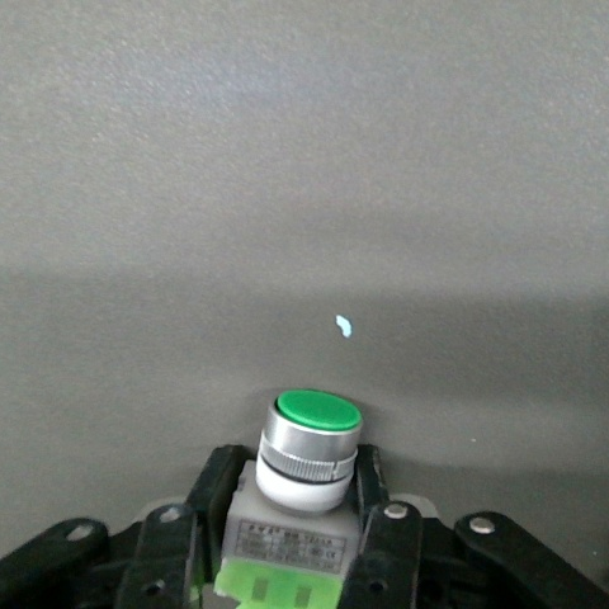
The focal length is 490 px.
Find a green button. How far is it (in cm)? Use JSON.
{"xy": [321, 411], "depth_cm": 13.9}
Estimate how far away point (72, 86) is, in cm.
13.9
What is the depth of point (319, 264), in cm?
14.5
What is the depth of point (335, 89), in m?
0.135
